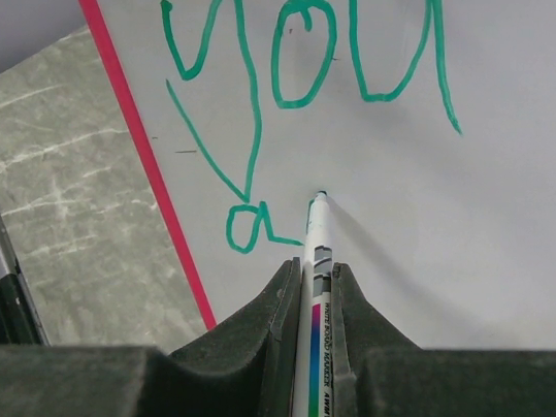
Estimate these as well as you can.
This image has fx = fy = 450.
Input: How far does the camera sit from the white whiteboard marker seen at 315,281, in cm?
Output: 13.4 centimetres
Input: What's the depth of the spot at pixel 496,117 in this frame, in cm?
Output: 16.0 centimetres
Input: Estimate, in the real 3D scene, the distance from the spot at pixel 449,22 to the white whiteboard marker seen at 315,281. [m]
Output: 0.098 metres
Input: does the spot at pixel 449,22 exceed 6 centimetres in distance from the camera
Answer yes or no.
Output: yes
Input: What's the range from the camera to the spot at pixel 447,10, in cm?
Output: 14.5 centimetres
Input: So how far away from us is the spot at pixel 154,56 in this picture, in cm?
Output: 16.9 centimetres
